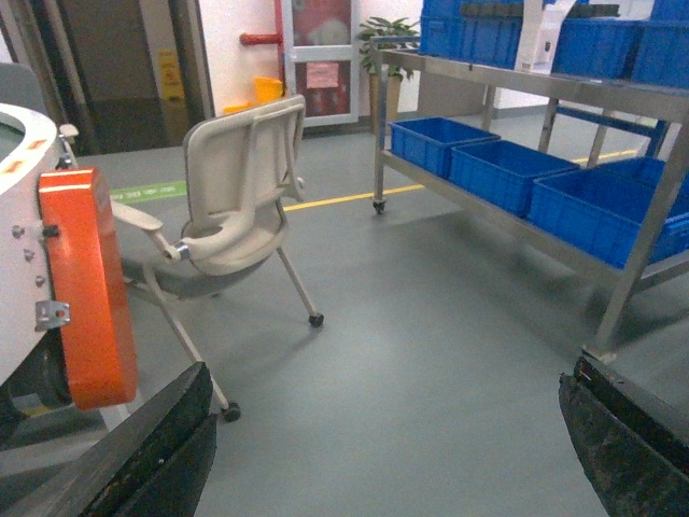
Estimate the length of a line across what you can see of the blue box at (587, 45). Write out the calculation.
Physical size ≈ 24.7 cm
Opposite edges: (558, 42), (634, 51)
Size in pixels = √((634 − 558)² + (51 − 42)²) = 77 px
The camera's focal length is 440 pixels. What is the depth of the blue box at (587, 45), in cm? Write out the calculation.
Depth = focal length × physical size ÷ size in pixels = 440 × 24.7 ÷ 77 = 141.1 cm
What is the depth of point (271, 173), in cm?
118.4
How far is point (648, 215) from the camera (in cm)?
118.1
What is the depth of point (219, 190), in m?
1.044
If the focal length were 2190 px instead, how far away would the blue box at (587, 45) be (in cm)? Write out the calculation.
Depth = focal length × physical size ÷ size in pixels = 2190 × 24.7 ÷ 77 = 702.5 cm
